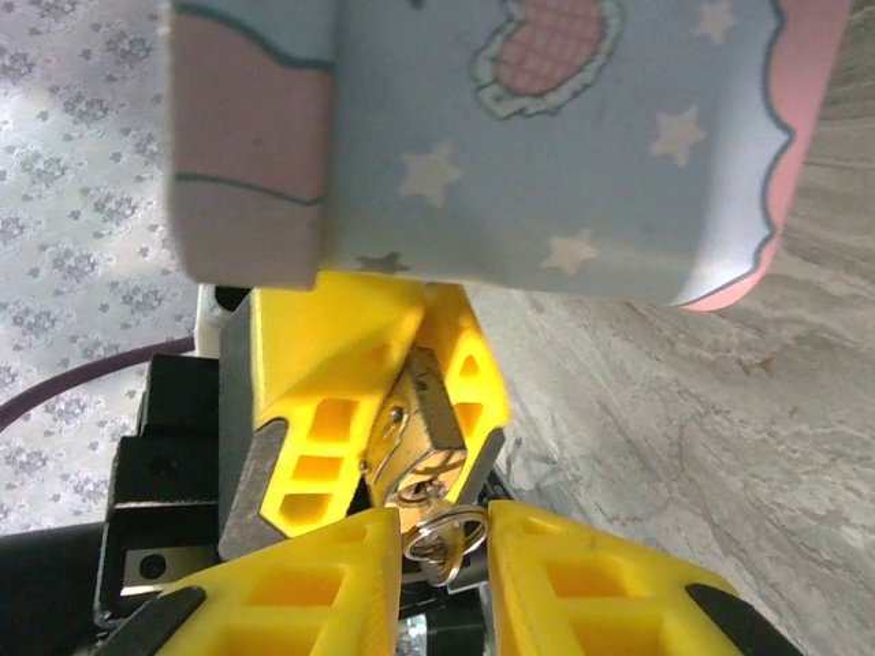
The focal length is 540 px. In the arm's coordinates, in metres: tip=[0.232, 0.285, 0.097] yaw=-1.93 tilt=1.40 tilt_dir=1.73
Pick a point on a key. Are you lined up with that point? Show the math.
Key: at (447, 532)
Where the gripper would land, going straight down: (862, 434)
Gap right in the image ≈ -0.001 m
Gap up in the image ≈ -0.006 m
Image right, in the arm's axes = (cos(yaw), sin(yaw)) = (cos(-1.93), sin(-1.93)) = (-0.352, -0.936)
Image up, in the arm's axes = (-sin(yaw), cos(yaw)) = (0.936, -0.352)
Move = gap right × image right + gap up × image up = -0.001 × (-0.352, -0.936) + (-0.006) × (0.936, -0.352) = (-0.005, 0.003) m
New position = tip + move = (0.232, 0.285) + (-0.005, 0.003) = (0.227, 0.288) m
Length of the move = √((-0.005)² + 0.003²) = 0.006 m
Lined up (within 0.02 m)? 0.006 < 0.02, so yes
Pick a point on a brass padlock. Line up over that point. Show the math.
Brass padlock: at (427, 410)
Where the gripper would land, going straight down: (862, 434)
Gap right in the image ≈ -0.019 m
Gap up in the image ≈ 0.008 m
Image right, in the arm's axes = (cos(yaw), sin(yaw)) = (cos(-1.93), sin(-1.93)) = (-0.352, -0.936)
Image up, in the arm's axes = (-sin(yaw), cos(yaw)) = (0.936, -0.352)
Move = gap right × image right + gap up × image up = -0.019 × (-0.352, -0.936) + 0.008 × (0.936, -0.352) = (0.014, 0.015) m
New position = tip + move = (0.232, 0.285) + (0.014, 0.015) = (0.246, 0.300) m
Length of the move = √(0.014² + 0.015²) = 0.021 m
Already lined up (within 0.02 m)? 0.021 ≥ 0.02, so no
